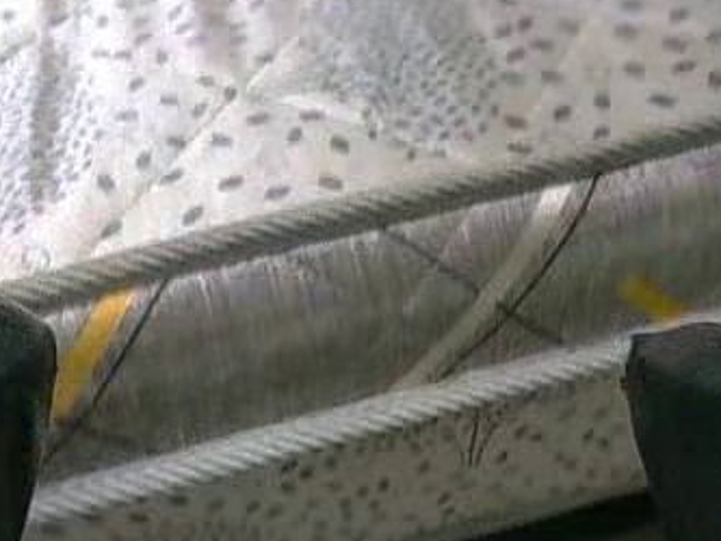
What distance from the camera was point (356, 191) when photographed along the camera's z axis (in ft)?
0.966

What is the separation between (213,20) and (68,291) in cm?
14.3

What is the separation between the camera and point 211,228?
0.283 m

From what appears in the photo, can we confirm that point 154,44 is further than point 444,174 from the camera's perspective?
Yes

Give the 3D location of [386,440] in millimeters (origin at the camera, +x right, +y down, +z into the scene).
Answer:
(9, 63, 327)

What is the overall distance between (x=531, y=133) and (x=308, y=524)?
0.588 ft

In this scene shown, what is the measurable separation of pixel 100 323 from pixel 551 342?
0.512ft

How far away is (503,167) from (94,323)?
0.141 meters

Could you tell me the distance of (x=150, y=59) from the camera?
1.114 feet

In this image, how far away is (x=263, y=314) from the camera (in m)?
0.281

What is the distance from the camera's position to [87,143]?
1.013ft

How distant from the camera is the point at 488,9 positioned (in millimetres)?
359

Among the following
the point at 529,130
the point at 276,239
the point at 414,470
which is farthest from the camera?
the point at 414,470

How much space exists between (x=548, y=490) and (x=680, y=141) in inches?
6.95

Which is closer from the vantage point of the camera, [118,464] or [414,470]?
[118,464]

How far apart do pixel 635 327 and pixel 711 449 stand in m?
0.249

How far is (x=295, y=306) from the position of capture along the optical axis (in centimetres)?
28.3

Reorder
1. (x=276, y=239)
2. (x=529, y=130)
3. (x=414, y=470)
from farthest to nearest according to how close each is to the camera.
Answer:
(x=414, y=470), (x=529, y=130), (x=276, y=239)

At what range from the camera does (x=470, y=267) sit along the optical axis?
29.6cm

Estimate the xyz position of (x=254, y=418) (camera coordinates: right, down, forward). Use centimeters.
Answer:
(-3.6, 5.1, 29.7)

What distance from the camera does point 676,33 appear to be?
34.9 cm

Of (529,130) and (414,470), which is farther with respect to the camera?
(414,470)

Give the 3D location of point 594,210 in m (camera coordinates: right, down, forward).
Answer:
(0.077, -0.019, 0.302)
